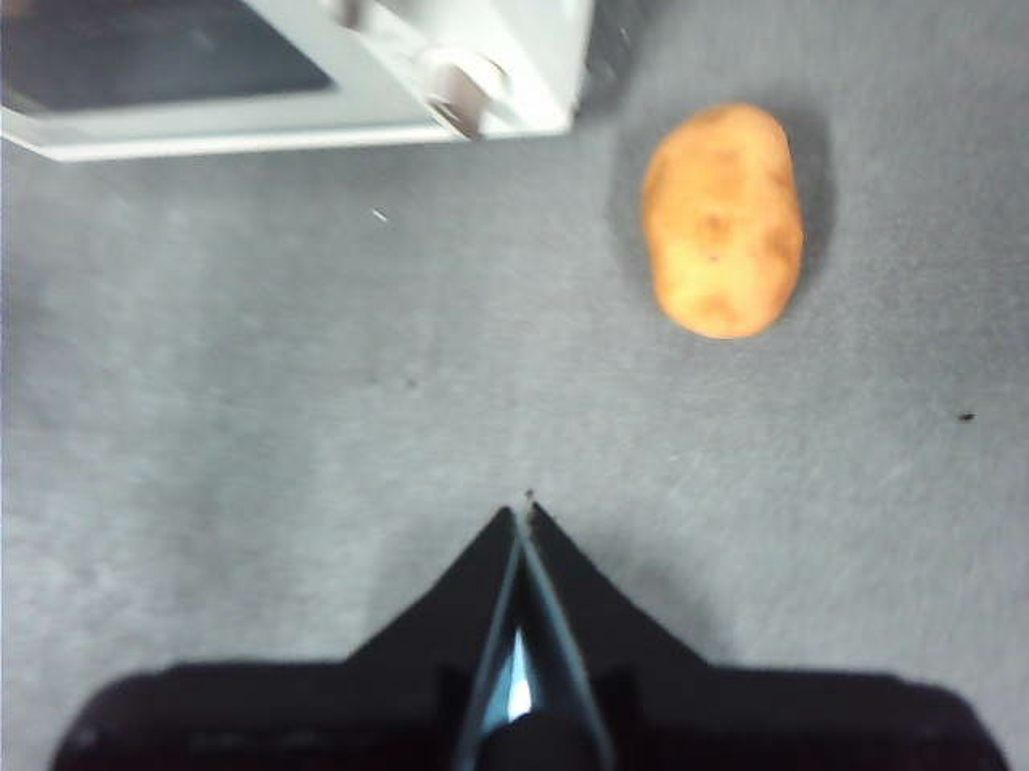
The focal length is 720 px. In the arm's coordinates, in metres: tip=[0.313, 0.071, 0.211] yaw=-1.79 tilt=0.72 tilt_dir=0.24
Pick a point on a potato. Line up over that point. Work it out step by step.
Potato: at (724, 228)
Going straight down, the gripper lands at: (687, 555)
Error right in the picture ≈ 0.028 m
Error up in the picture ≈ 0.119 m
Picture right, in the arm's axes = (cos(yaw), sin(yaw)) = (cos(-1.79), sin(-1.79)) = (-0.217, -0.976)
Picture up, in the arm's axes = (-sin(yaw), cos(yaw)) = (0.976, -0.217)
Move = error right × picture right + error up × picture up = 0.028 × (-0.217, -0.976) + 0.119 × (0.976, -0.217) = (0.110, -0.053) m
New position = tip + move = (0.313, 0.071) + (0.110, -0.053) = (0.423, 0.018) m
Length of the move = √(0.110² + (-0.053)²) = 0.122 m
Lined up before moving (within 0.02 m)? 0.122 ≥ 0.02, so no
